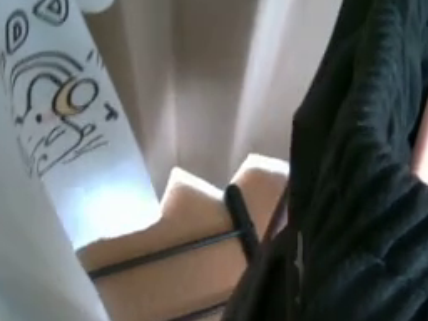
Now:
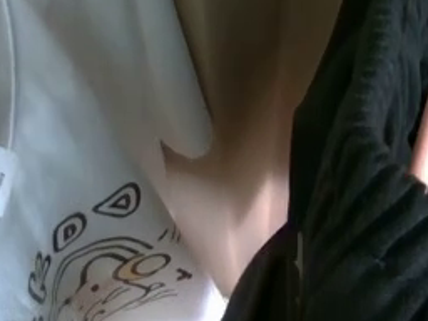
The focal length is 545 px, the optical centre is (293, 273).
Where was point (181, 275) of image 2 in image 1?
[108, 112]
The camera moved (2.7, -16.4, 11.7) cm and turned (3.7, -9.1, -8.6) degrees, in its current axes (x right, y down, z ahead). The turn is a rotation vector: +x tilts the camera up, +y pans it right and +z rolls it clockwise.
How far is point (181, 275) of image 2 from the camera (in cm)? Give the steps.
In image 1: (108, 112)
Lens distortion: small
With the camera's turn undone = (108, 112) rotated by (-3.7, 9.1, 8.6) degrees = (224, 137)
Disparity in y = 137 - 275 = -138 px
Pixels from centre = 137 - 273 = -136 px
Depth = (focal length × move down - pixels from centre × move ahead) / disparity = (545 × (-16.4) - (-136) × 11.7) / (-138) = (-8938 - (-1591.2)) / (-138) = -7346.8 / (-138) = 53.2 cm
